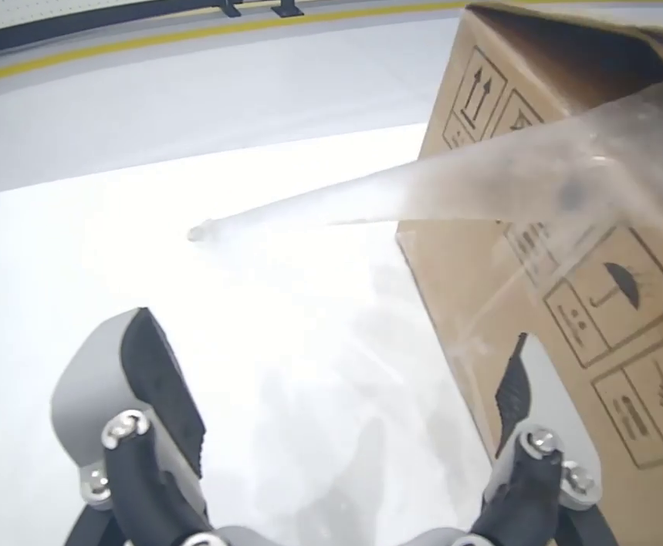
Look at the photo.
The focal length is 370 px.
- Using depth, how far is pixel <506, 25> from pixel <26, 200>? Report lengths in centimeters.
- 36 cm
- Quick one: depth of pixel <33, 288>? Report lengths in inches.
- 10 in
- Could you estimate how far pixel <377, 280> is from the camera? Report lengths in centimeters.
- 28 cm
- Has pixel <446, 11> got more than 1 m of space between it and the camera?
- yep
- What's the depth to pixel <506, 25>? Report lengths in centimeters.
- 17 cm
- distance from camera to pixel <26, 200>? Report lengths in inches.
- 12 in
